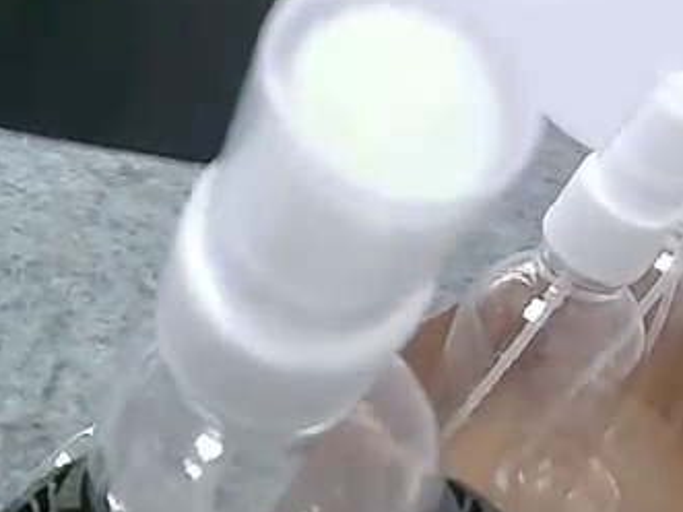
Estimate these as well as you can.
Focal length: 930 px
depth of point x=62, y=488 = 11.7 centimeters
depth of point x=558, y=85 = 53.0 centimeters
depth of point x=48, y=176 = 34.9 centimeters
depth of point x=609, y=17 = 49.5 centimeters
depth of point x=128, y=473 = 11.7 centimeters
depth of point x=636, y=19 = 48.6 centimeters
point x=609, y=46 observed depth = 50.2 centimeters
